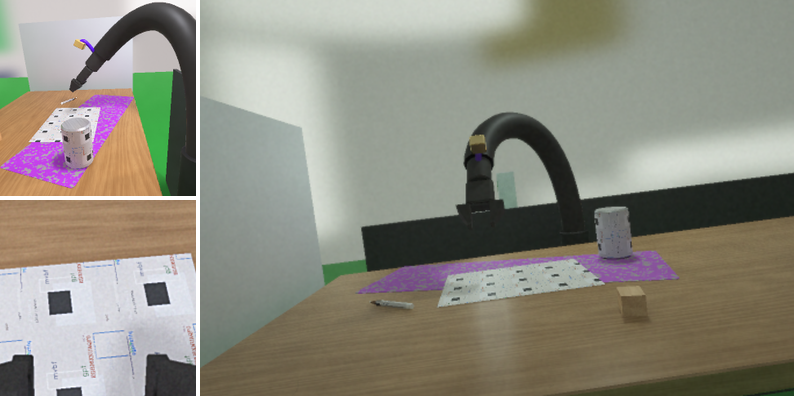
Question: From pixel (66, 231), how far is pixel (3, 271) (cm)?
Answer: 5.5 centimeters

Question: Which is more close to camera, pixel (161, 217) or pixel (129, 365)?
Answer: pixel (129, 365)

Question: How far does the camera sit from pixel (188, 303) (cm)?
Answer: 30.4 centimeters

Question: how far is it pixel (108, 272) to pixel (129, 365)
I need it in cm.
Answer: 6.6 centimeters

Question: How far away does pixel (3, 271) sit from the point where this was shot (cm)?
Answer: 30.6 centimeters

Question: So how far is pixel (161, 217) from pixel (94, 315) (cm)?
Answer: 9.5 centimeters

